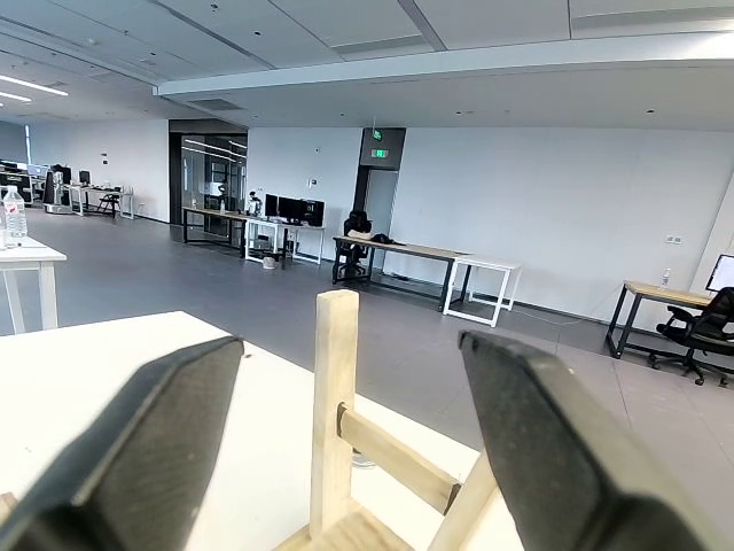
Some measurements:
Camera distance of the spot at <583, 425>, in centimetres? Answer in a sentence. In camera coordinates, the spot at <583, 425> has a depth of 6.2 centimetres.
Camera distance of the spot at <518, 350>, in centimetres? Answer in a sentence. In camera coordinates, the spot at <518, 350> has a depth of 7.5 centimetres.
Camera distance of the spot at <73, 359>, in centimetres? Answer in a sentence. In camera coordinates, the spot at <73, 359> has a depth of 58.0 centimetres.
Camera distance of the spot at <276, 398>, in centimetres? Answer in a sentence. In camera coordinates, the spot at <276, 398> has a depth of 54.1 centimetres.
